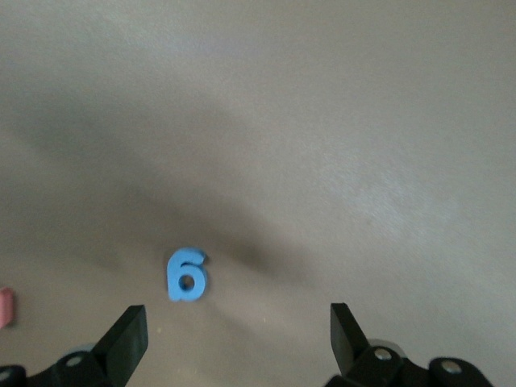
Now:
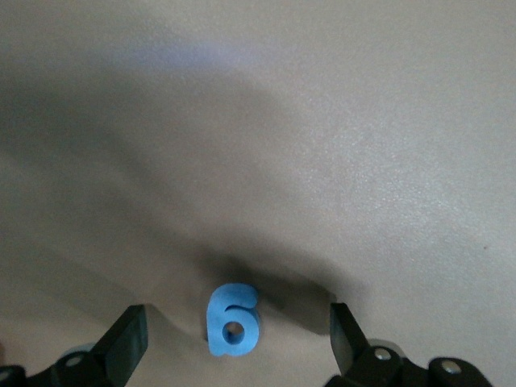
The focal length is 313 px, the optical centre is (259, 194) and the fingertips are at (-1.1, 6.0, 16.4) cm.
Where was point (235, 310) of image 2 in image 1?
[188, 266]
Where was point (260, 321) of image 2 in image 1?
[207, 274]
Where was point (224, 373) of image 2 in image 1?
[180, 315]
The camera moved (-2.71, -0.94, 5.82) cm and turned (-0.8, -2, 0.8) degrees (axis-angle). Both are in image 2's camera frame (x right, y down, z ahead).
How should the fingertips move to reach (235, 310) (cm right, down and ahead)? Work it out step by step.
Match in image 1: (188, 266)
Lens distortion: small
Without the rotation = (188, 266) rotated by (0.8, 2, -0.8) degrees = (201, 262)
Shift in y = 262 - 310 = -48 px
Pixels from centre = 262 - 194 = 68 px
Depth = (focal length * move down - pixels from centre * move ahead) / shift = (313 * (-0.94) - 68 * 5.82) / (-48) = (-294.22 - 395.76) / (-48) = -689.98 / (-48) = 14.4 cm
Right of the camera = (x - centre x) * depth / focal length = (235 - 259) * 14.4 / 313 = -1.1 cm
Down from the camera = (y - centre y) * depth / focal length = (310 - 194) * 14.4 / 313 = 5.3 cm
Offset = (right, down, depth) - fingertips = (-1.1, 5.3, 14.4) - (-1.1, 6.0, 16.4) = (0.0, -0.7, -2.0) cm
If I closed now, would that point be between the fingertips? yes
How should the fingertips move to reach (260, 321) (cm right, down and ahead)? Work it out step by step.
Match in image 1: (207, 274)
Lens distortion: small
Without the rotation = (207, 274) rotated by (0.8, 2, -0.8) degrees = (219, 270)
Shift in y = 270 - 321 = -51 px
Pixels from centre = 270 - 194 = 76 px
Depth = (focal length * move down - pixels from centre * move ahead) / shift = (313 * (-0.94) - 76 * 5.82) / (-51) = (-294.22 - 442.32) / (-51) = -736.54 / (-51) = 14.4 cm
Right of the camera = (x - centre x) * depth / focal length = (260 - 259) * 14.4 / 313 = 0.0 cm
Down from the camera = (y - centre y) * depth / focal length = (321 - 194) * 14.4 / 313 = 5.8 cm
Offset = (right, down, depth) - fingertips = (0.0, 5.8, 14.4) - (-1.1, 6.0, 16.4) = (1.1, -0.2, -2.0) cm
If I closed now, would that point be between the fingertips? yes
